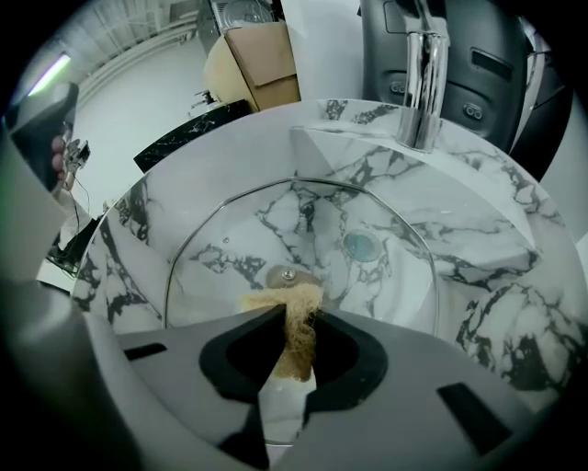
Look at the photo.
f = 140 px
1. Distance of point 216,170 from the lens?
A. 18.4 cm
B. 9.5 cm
A
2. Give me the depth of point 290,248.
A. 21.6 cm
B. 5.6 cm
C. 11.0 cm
A
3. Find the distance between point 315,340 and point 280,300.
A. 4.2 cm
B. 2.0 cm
A
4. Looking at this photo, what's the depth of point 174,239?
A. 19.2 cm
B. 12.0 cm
A
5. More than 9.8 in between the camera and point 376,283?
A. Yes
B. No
B
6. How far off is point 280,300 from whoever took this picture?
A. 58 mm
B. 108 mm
B
